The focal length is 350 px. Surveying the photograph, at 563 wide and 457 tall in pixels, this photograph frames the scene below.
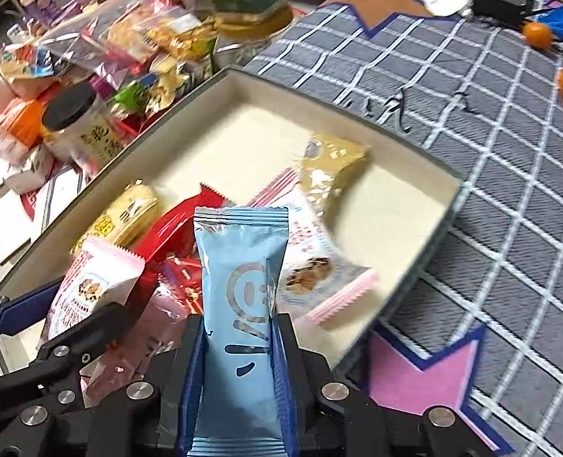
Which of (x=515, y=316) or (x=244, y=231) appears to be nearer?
(x=244, y=231)

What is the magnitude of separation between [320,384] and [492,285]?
0.513ft

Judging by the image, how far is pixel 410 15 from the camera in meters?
0.332

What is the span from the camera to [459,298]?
0.602 ft

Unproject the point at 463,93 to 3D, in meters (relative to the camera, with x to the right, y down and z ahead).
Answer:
(0.162, -0.116, 0.260)

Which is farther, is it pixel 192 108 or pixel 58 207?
pixel 58 207

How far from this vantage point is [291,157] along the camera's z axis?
248mm

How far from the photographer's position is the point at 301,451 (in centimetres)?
6.3

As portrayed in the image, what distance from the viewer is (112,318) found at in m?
0.150

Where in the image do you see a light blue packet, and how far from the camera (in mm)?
(238,329), 111 mm

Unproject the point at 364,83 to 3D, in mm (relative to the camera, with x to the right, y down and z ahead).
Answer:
(74, -124, 279)

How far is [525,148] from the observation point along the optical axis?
224 mm

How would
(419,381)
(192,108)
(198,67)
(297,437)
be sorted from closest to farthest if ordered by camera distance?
(297,437) < (419,381) < (192,108) < (198,67)

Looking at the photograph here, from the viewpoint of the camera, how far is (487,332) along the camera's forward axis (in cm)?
17.1

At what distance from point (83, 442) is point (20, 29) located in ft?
3.504

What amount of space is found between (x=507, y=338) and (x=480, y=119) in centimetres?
17.3

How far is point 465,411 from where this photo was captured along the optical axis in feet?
0.501

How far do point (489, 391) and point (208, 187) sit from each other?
21.4 cm
